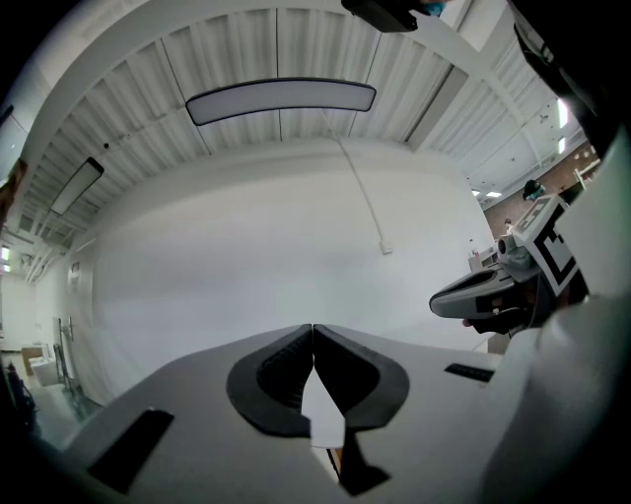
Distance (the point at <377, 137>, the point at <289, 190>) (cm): 111
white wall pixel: <245, 256>
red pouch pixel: Not found.
